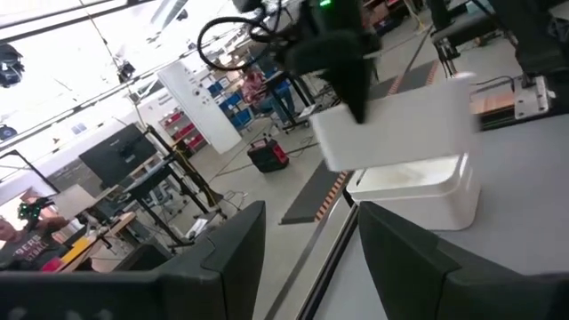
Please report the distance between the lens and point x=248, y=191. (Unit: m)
3.76 m.
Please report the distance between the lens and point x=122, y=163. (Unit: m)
3.01 m.
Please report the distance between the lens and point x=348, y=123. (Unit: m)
0.35 m.
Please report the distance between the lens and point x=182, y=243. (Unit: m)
3.21 m.
